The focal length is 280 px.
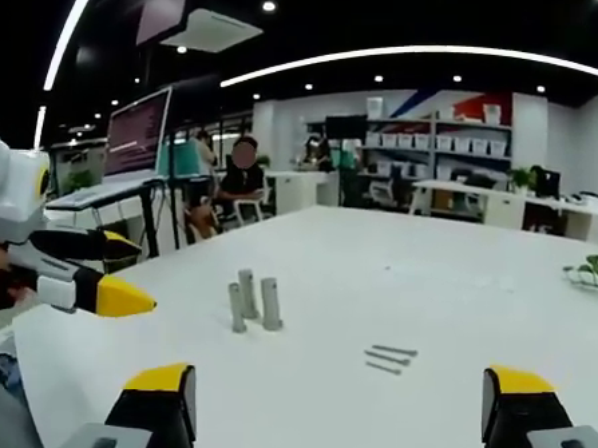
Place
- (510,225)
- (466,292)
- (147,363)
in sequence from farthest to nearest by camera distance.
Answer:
(510,225) → (466,292) → (147,363)

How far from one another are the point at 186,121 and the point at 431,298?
186.3 centimetres

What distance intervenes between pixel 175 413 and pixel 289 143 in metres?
6.277

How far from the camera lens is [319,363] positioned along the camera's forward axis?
0.887 ft

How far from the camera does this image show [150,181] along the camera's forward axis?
61.3 centimetres

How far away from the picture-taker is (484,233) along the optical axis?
2.597 feet

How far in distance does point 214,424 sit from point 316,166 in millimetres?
4622

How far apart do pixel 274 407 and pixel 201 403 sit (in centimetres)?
6.9

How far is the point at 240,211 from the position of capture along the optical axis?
2.540 meters

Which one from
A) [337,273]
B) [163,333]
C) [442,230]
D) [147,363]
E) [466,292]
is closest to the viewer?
[147,363]

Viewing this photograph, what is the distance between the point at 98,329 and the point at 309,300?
12.76 inches

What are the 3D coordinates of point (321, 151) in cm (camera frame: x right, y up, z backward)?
(37.1, 122.7, -468.4)

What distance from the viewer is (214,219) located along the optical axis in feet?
7.526

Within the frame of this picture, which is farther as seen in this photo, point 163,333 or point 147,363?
point 163,333

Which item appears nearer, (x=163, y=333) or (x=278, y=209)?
(x=163, y=333)

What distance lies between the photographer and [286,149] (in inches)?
240.73

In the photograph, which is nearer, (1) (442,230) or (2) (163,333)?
(2) (163,333)

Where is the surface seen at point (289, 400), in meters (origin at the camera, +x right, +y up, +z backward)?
(-0.012, -0.157, -0.219)

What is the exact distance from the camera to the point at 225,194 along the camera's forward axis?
2.533 meters

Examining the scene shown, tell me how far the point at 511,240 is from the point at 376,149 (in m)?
5.054

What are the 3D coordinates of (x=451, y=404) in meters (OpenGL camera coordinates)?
(0.135, -0.163, -0.190)

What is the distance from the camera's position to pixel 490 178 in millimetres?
3154

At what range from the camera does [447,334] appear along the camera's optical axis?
297 millimetres
